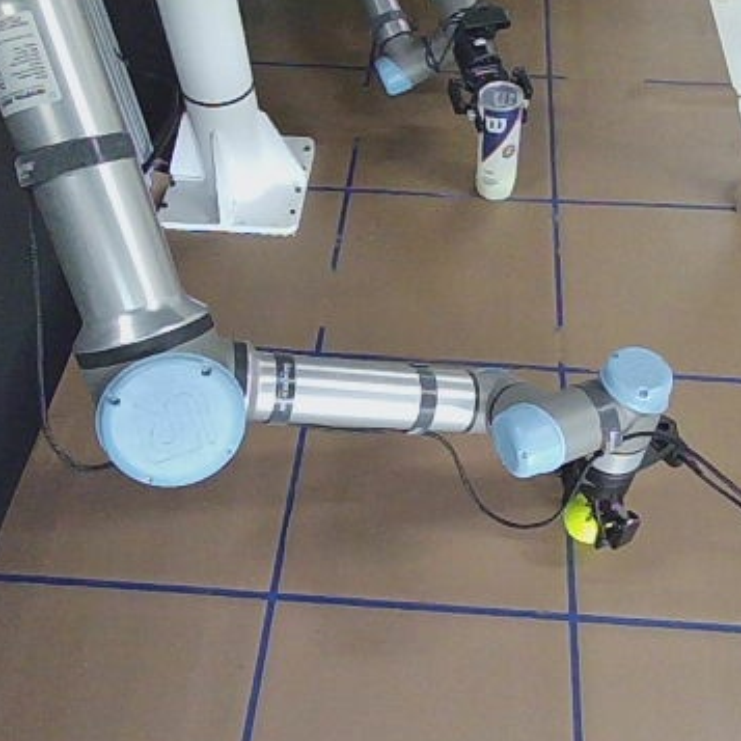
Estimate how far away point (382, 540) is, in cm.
106.9
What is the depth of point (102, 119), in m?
0.58
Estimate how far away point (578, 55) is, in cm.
176.2
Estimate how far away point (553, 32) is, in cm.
180.3
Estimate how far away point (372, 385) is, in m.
0.84
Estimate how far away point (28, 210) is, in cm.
124.5
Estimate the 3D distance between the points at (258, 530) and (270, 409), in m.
0.33
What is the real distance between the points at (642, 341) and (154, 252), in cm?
87.6
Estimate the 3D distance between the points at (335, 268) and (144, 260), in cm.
76.3
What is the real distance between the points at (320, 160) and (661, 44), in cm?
86.9
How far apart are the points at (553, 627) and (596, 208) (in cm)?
81.0
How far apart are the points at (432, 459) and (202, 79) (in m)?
0.71
